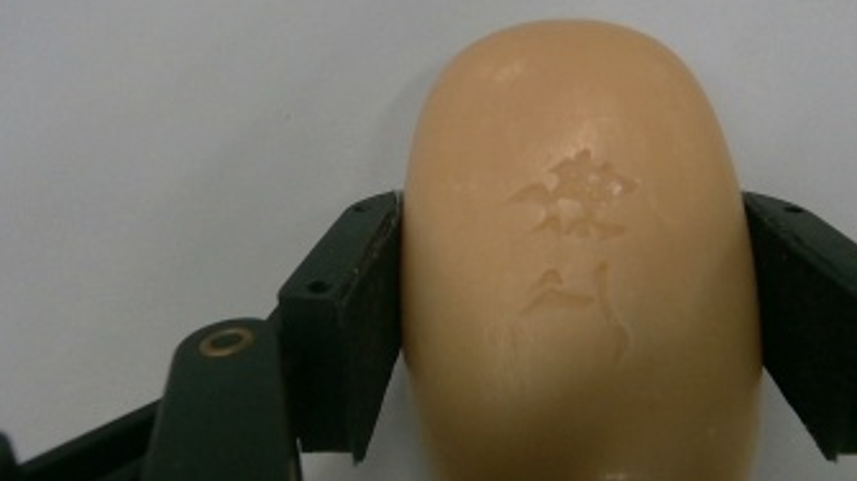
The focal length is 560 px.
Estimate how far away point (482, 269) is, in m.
0.071
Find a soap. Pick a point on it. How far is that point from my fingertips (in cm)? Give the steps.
Where the fingertips would meet: at (559, 236), depth ≈ 11.4 cm
Soap: at (581, 321), depth ≈ 6.8 cm
Forward = object depth - fingertip depth = 6.8 - 11.4 = -4.6 cm
Right of the fingertips ≈ -0.1 cm
Down from the fingertips ≈ 0.7 cm
Straight-line distance = sqrt(forward^2 + right^2 + down^2) = sqrt((-4.6)^2 + (-0.1)^2 + 0.7^2) = 4.7 cm
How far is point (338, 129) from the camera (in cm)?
12.0
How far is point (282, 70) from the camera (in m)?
0.124
